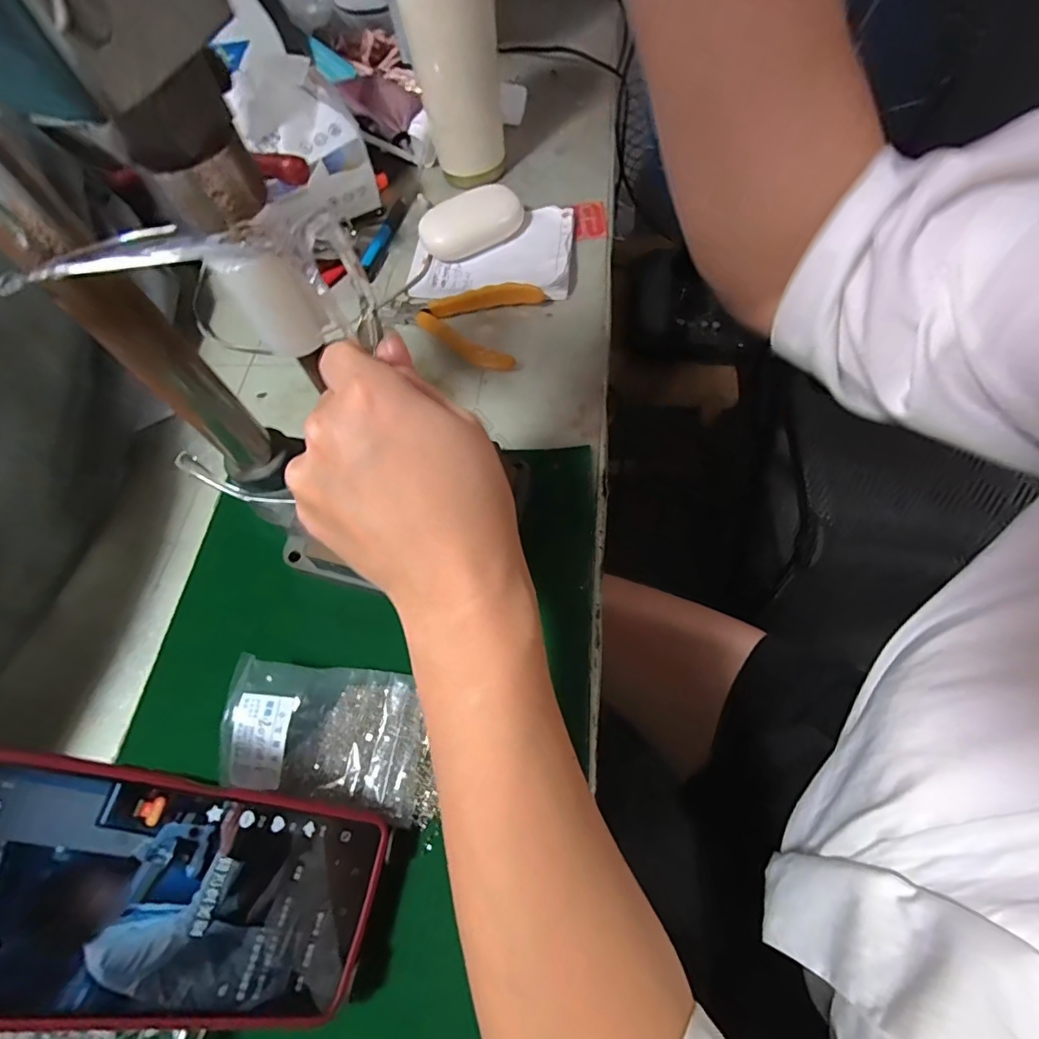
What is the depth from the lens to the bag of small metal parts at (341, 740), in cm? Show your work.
Edges: (220, 722), (431, 759)
True span parallel to the image plane ≈ 11.7 cm
Apparent span = √((431 − 220)² + (759 − 722)²) = 214 px
Focal length ≈ 510 px
Depth = focal length × true span ÷ apparent span = 510 × 11.7 ÷ 214 = 27.9 cm
